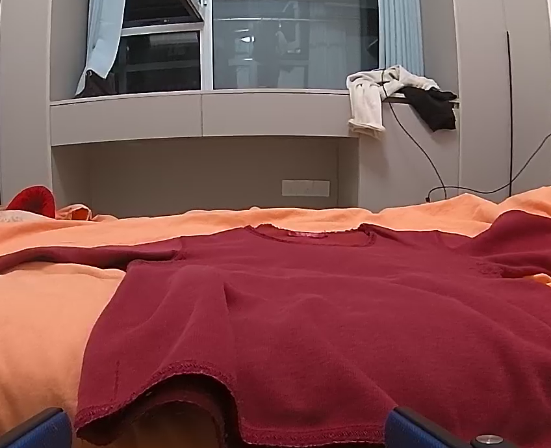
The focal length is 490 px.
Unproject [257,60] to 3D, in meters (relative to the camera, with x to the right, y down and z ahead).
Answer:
(-0.090, -0.972, 2.769)

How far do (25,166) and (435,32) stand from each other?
205.9cm

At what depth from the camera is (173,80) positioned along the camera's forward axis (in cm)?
270.4

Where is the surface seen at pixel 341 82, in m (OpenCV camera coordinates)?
(0.402, -0.855, 2.827)

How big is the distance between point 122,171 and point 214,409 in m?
2.461

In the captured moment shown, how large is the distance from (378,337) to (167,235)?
0.498 meters

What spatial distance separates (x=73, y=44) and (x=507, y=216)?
87.15 inches

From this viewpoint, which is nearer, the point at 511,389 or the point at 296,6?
the point at 511,389

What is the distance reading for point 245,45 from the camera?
9.028ft

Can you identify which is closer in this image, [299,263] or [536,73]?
[299,263]

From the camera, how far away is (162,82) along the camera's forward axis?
2.709 meters

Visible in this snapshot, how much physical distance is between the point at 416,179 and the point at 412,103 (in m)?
0.329

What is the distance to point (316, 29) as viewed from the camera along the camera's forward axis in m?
2.781

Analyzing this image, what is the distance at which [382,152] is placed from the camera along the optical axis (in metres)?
2.046

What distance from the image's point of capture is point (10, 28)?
6.214 ft

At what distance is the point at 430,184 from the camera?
2064 mm

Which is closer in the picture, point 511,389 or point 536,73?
point 511,389

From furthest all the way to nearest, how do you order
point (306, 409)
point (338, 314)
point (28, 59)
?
point (28, 59), point (338, 314), point (306, 409)

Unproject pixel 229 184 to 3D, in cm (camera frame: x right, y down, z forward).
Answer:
(-23.8, -21.0, 255.5)

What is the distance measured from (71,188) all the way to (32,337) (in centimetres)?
215.0

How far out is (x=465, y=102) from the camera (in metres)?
2.031

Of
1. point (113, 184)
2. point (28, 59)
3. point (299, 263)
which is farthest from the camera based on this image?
point (113, 184)

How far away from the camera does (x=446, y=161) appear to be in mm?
2056
